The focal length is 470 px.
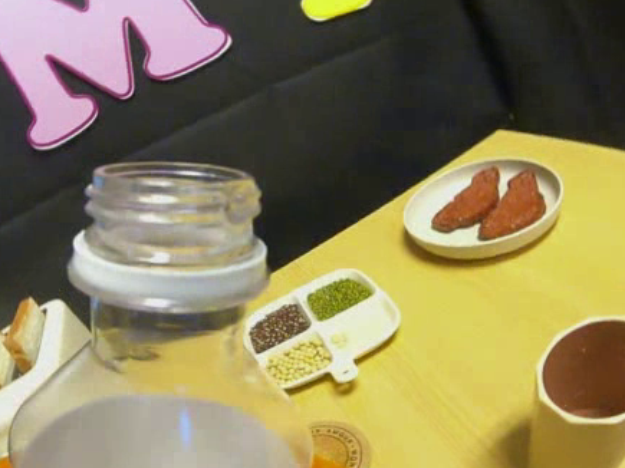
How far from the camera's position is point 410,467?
31.2 cm

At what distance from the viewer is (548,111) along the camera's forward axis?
99.3cm

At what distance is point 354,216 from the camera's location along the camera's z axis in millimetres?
840

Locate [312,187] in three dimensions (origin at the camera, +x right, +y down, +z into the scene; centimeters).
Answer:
(0.2, -8.9, 78.8)

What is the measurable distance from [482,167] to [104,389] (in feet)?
2.27

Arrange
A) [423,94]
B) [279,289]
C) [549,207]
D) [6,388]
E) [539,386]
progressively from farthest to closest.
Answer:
[423,94] → [279,289] → [549,207] → [6,388] → [539,386]

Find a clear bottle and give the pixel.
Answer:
[163,464]

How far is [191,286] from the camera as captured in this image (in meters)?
0.07

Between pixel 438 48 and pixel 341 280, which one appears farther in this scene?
pixel 438 48

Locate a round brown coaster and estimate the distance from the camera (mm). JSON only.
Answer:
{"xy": [342, 447], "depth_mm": 344}

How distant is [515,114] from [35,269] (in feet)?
3.58

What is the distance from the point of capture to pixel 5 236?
0.56m

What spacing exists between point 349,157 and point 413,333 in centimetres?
44.5

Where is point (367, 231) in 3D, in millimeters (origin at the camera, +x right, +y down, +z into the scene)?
(82, -4, 697)

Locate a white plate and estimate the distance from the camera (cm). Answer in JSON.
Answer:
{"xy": [484, 210], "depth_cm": 57.5}

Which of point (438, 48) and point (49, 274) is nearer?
point (49, 274)

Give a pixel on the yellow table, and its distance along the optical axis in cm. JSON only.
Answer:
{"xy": [496, 349], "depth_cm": 39.5}

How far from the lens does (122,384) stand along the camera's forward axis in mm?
78

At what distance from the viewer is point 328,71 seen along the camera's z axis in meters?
0.78

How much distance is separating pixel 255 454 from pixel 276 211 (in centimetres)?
68.8

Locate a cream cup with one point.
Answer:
[596, 406]

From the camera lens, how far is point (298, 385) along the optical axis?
43.1 cm
